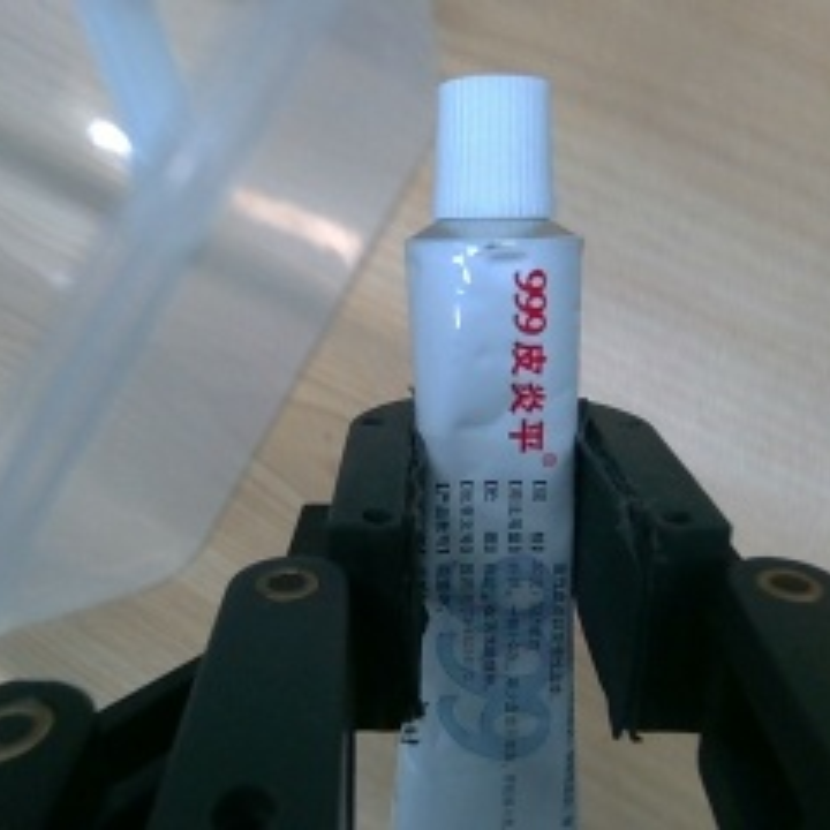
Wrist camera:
Question: Can you estimate how far the white ribbed cap near 496,174 is from the small white tube near 485,776 (mm)? Digits only.
Answer: 75

Question: Give me the width of the white ribbed cap near 496,174, please. Report lengths in mm. Digits only.
Answer: 14

